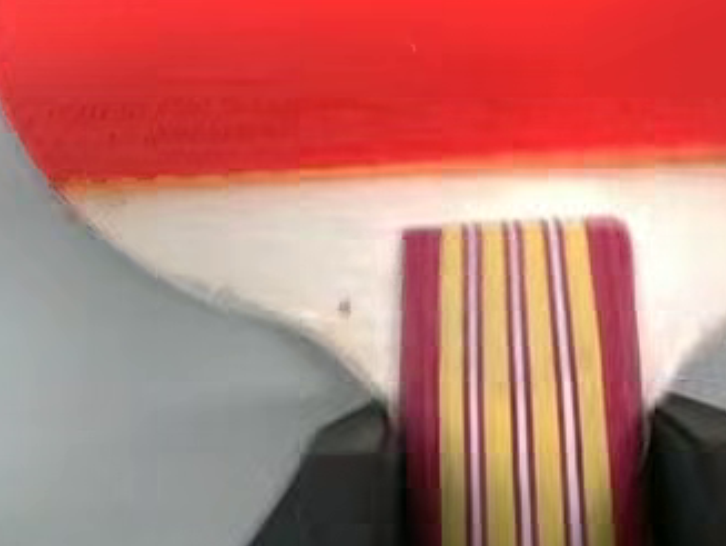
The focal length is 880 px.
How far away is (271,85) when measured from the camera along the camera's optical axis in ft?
0.36

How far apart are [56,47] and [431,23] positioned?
0.152ft

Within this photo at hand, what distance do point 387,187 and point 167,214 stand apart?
26mm

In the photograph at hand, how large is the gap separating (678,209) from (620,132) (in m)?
0.01

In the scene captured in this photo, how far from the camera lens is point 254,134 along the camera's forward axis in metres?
0.11

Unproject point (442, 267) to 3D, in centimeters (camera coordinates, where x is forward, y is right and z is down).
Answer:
(9.5, 0.9, -0.1)

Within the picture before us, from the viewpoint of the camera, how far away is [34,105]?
11.1 cm

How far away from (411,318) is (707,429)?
1.27 inches

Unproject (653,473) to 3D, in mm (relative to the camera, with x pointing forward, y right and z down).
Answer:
(80, 27, 19)

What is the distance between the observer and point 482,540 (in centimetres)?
7.8

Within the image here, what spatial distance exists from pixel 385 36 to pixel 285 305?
0.04 metres

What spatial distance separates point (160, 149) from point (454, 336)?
0.04 meters

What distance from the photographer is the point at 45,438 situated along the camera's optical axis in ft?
0.38

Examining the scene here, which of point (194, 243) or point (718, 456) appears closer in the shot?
point (718, 456)

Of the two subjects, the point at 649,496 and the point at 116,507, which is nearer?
the point at 649,496

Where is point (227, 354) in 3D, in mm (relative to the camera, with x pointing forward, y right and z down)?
(116, -18, 11)

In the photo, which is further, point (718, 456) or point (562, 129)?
point (562, 129)

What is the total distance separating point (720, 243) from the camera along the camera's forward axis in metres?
0.10

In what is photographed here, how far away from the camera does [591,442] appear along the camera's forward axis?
3.19 inches

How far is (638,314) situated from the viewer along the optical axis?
0.298ft

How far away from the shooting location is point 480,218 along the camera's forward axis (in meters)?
0.10
